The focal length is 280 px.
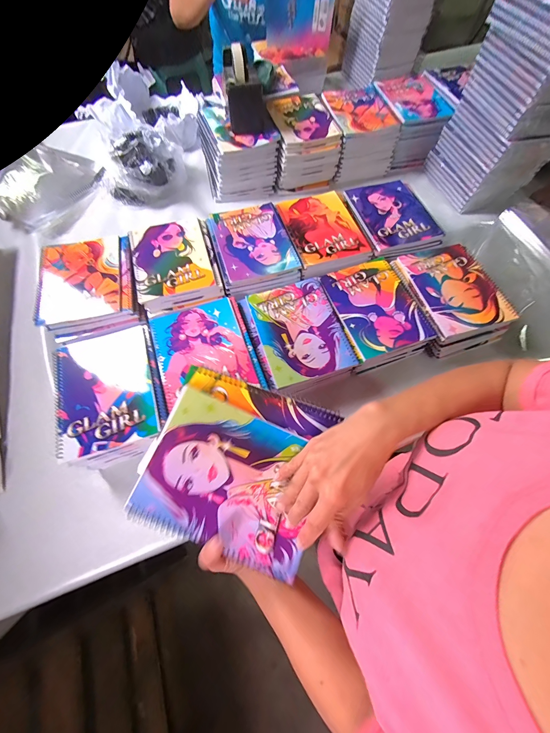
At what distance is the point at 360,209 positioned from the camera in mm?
621

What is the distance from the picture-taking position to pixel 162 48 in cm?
135.5

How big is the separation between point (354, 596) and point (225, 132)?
886mm

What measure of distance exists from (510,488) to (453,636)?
9.8 cm

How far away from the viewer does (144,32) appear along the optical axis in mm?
1298

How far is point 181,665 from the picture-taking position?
3.067ft

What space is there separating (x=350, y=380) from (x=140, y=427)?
37.4cm

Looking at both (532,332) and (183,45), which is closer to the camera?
(532,332)

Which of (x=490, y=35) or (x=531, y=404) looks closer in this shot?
(x=531, y=404)

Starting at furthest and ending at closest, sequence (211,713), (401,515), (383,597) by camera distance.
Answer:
(211,713), (401,515), (383,597)

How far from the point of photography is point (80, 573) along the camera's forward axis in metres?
0.416

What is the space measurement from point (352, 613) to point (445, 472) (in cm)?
13.9

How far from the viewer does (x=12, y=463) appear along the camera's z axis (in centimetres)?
47.9

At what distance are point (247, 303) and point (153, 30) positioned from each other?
1716 mm

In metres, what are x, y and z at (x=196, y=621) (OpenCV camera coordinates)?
(-0.292, 0.948, 1.035)

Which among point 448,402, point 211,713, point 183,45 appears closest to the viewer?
point 448,402

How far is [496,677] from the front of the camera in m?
0.142

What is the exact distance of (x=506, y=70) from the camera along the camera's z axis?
54.4cm

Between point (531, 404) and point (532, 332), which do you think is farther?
point (532, 332)

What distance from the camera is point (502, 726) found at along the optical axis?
0.132m

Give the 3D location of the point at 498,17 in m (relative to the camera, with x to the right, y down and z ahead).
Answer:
(0.413, -0.645, 0.516)

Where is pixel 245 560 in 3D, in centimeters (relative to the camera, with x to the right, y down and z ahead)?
(-3.2, 21.3, 30.5)

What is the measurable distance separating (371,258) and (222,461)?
507 mm
